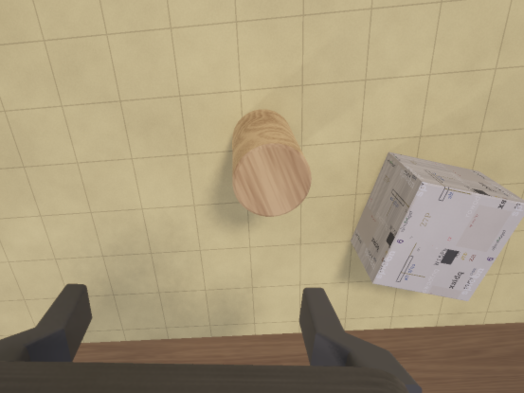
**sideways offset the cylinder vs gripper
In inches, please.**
Right: 1.3 inches

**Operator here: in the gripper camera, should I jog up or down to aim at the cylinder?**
Up

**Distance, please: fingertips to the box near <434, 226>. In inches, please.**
6.0 inches

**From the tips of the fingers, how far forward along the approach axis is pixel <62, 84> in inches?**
5.3 inches

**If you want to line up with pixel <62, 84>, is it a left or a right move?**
Left

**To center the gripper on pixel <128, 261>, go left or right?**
Left

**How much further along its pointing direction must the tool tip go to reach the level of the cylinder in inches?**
2.2 inches

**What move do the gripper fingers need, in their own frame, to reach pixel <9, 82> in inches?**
Left: 4.8 inches; up: 2.5 inches; forward: 5.3 inches

